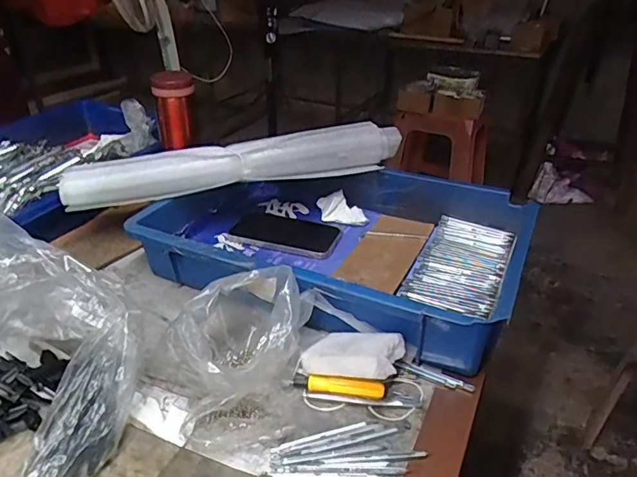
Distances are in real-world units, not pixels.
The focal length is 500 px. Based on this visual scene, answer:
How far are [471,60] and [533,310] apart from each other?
799 millimetres

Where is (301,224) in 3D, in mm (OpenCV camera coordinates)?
(-24, -19, 697)

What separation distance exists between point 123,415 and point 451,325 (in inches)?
11.16

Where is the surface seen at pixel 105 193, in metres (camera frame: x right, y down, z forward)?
(-0.250, -0.053, 0.583)

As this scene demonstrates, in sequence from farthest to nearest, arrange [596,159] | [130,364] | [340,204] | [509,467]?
[596,159] > [509,467] > [340,204] > [130,364]

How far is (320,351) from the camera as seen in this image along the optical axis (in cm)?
45.3

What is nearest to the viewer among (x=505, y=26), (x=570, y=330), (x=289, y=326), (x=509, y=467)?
(x=289, y=326)

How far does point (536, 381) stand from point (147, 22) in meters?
1.608

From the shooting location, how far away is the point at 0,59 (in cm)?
201.6

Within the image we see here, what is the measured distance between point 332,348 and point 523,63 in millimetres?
1374

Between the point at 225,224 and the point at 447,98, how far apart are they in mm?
1057

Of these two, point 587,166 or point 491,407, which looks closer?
point 491,407

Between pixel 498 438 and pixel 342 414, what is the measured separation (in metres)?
0.876

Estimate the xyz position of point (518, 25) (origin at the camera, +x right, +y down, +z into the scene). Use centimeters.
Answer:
(60.7, -64.6, 150.2)

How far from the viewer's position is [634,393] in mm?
1050

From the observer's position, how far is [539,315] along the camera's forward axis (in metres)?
1.466

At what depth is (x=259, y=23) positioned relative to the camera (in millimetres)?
1694

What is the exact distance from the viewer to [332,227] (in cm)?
68.8

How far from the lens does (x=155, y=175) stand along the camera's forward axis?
593mm

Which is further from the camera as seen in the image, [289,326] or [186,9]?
[186,9]

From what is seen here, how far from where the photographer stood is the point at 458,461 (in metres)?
0.397

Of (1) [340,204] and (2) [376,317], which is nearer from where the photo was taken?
(2) [376,317]

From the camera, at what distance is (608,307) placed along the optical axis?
1439 mm
